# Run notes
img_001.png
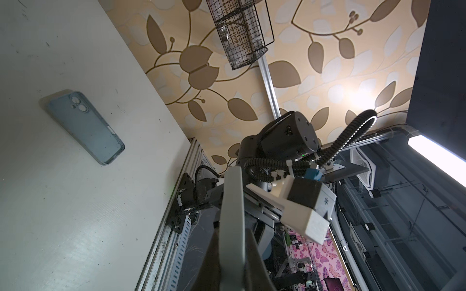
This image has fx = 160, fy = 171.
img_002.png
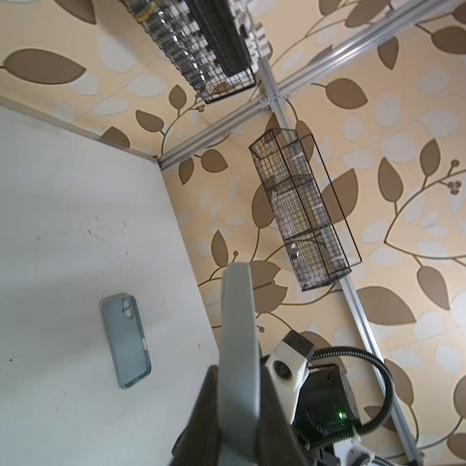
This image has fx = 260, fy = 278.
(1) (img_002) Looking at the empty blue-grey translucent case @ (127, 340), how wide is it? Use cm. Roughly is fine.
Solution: Maybe 7 cm.
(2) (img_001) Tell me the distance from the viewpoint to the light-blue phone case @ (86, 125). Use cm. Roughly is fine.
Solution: 35 cm, roughly.
